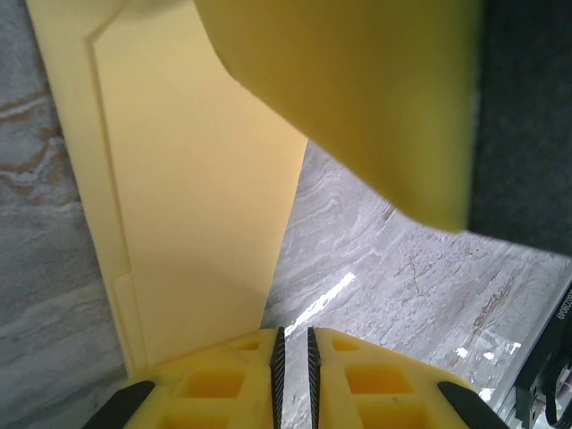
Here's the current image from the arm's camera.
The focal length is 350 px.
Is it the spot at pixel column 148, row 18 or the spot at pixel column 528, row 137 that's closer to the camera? the spot at pixel column 528, row 137
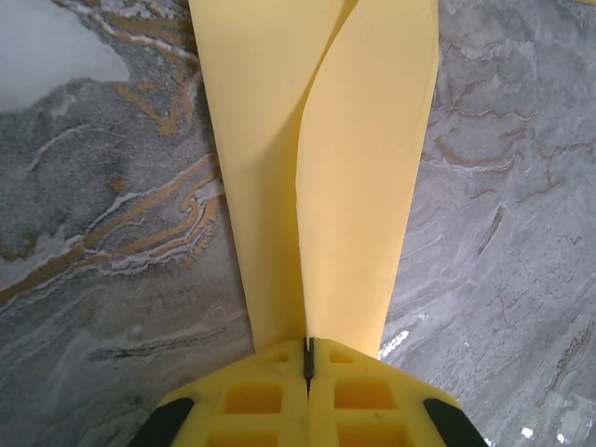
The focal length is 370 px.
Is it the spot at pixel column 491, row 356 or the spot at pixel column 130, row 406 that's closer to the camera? the spot at pixel column 130, row 406
